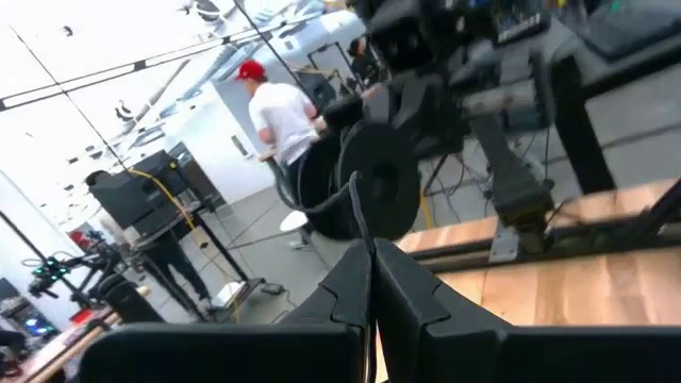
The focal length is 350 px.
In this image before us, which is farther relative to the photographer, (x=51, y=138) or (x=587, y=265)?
(x=51, y=138)

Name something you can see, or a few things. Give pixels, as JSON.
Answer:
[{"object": "thin strand", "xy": [360, 217]}]

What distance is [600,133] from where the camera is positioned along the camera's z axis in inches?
91.22

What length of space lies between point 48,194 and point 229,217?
2416mm

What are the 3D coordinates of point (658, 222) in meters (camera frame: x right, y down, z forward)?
(0.465, 0.042, 0.503)

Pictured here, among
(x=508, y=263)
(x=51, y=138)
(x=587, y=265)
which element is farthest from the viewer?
(x=51, y=138)

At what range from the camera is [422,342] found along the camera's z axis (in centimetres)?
6.5

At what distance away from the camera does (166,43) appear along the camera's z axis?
13.110 feet

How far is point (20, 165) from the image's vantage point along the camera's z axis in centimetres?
374.8

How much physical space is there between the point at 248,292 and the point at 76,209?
268.3 cm

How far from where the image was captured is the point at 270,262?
3.832 m

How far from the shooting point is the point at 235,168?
18.095 ft

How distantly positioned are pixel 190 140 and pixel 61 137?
1.568 m

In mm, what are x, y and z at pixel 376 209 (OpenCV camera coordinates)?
(22, 10, 230)

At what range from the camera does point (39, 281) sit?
2.482 m

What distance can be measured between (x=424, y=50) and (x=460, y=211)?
2344 millimetres

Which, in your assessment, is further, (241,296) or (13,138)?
(13,138)

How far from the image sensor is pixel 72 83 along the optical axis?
3.492m
